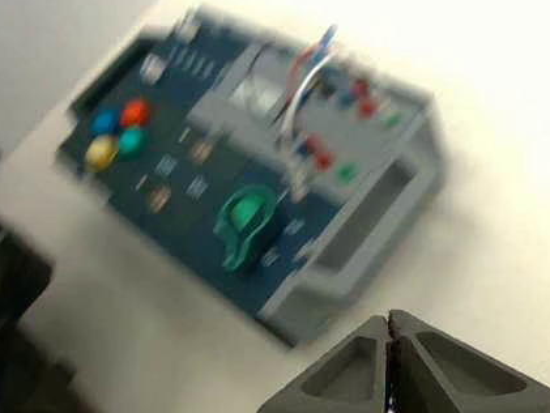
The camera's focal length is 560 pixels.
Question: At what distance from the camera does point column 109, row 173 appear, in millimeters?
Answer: 533

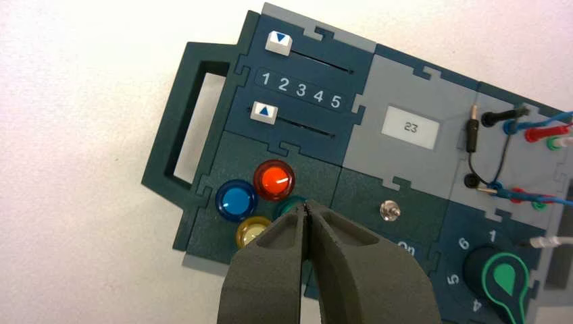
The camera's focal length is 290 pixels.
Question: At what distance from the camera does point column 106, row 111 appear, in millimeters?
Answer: 303

